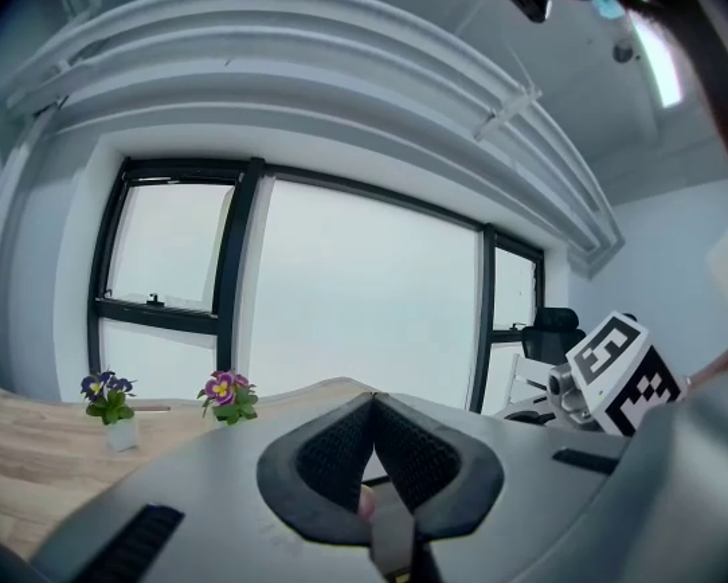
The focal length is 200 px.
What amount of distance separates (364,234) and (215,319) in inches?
35.98

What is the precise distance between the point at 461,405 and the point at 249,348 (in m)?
1.529

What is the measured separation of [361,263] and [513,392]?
1.106 metres

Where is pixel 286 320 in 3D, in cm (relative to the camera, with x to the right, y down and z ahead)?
(-40.6, 15.1, 102.0)

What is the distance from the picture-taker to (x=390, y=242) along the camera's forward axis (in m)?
1.215

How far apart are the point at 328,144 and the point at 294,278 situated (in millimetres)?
683

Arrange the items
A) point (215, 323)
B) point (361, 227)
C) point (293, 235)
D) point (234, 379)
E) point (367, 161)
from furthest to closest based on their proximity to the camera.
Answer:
1. point (361, 227)
2. point (293, 235)
3. point (367, 161)
4. point (215, 323)
5. point (234, 379)

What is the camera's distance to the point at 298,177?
1030 mm

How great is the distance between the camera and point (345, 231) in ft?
3.725

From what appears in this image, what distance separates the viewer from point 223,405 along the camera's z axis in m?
0.284

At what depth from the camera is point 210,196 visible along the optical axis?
0.884 meters

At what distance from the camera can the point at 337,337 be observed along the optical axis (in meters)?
1.093

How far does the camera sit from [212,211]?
894 millimetres

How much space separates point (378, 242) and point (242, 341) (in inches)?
36.78

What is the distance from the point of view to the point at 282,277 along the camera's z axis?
1.024 meters

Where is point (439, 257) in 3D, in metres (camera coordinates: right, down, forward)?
(0.517, -0.236, 1.325)

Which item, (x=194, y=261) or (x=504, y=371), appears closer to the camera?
(x=194, y=261)

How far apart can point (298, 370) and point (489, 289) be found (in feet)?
4.623

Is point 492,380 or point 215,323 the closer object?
point 215,323

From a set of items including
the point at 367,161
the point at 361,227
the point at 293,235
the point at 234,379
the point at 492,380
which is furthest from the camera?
the point at 492,380

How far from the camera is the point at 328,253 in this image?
43.33 inches

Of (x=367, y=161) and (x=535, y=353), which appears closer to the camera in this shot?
(x=367, y=161)

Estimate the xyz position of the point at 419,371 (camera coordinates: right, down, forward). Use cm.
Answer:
(36.4, 52.3, 124.1)
